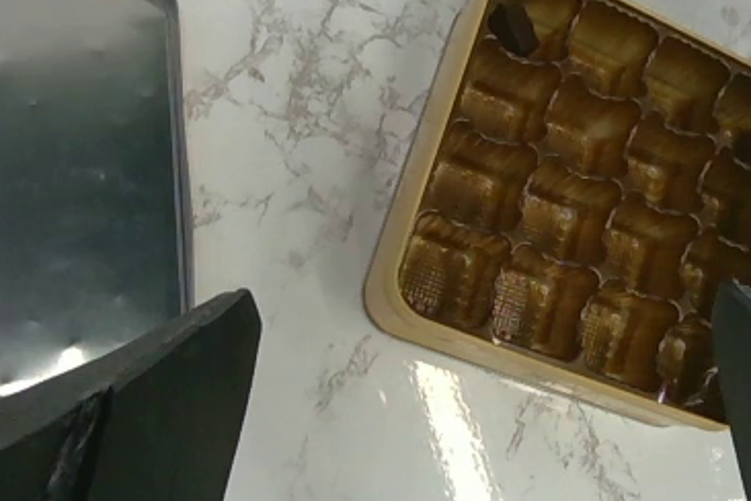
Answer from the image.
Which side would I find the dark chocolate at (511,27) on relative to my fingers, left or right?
Right
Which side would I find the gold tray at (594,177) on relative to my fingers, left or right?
Right
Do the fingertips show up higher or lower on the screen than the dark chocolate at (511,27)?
Lower
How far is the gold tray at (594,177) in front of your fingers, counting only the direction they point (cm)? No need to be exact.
About 18cm
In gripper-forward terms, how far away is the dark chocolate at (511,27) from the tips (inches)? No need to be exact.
About 9in
